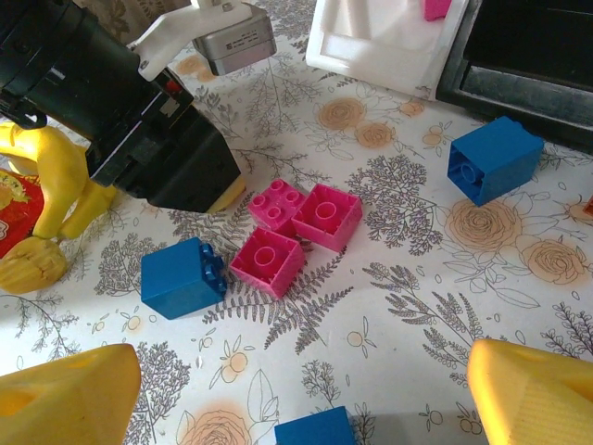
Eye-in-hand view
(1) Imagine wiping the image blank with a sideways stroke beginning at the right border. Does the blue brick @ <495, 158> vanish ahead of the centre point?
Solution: yes
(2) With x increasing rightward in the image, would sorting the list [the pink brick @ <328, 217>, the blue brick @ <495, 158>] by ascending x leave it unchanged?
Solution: yes
